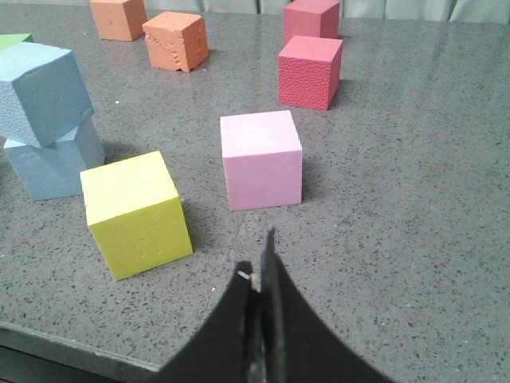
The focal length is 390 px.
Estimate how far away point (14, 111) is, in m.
0.301
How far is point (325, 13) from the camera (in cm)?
54.0
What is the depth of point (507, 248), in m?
0.296
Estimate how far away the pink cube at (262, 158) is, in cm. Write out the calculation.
Real span ≈ 8.1 cm
Endpoints: (258, 113), (268, 206)
Span in pixels = sqrt((268 - 258)^2 + (206 - 113)^2) = 94 px
Distance from the camera = focal length * real span / span in pixels = 390 * 8.1 / 94 = 33.6 cm
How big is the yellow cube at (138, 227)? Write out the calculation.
Real span ≈ 8.3 cm
Endpoints: (119, 161), (150, 268)
Span in pixels = sqrt((150 - 119)^2 + (268 - 161)^2) = 111 px
